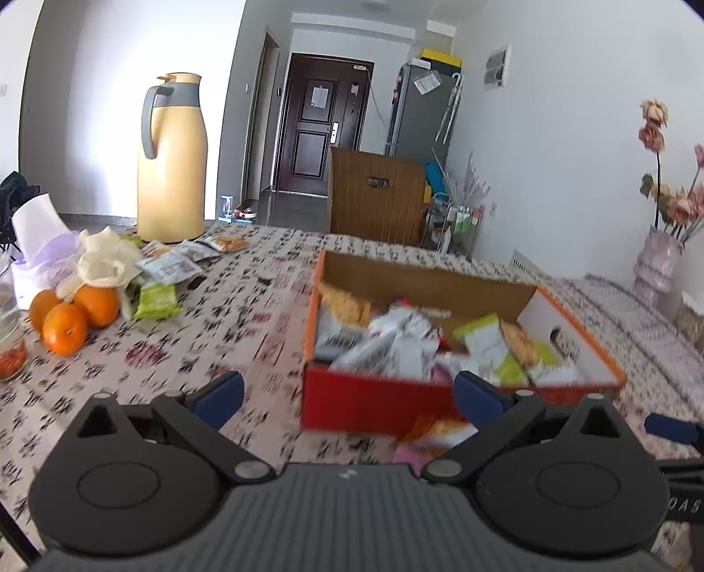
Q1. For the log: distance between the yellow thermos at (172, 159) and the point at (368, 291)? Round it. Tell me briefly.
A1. ~40 centimetres

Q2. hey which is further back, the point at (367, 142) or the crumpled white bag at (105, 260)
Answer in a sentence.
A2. That would be the point at (367, 142).

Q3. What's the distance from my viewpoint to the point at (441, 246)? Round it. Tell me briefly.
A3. Depth: 218 centimetres.

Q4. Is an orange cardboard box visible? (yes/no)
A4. Yes.

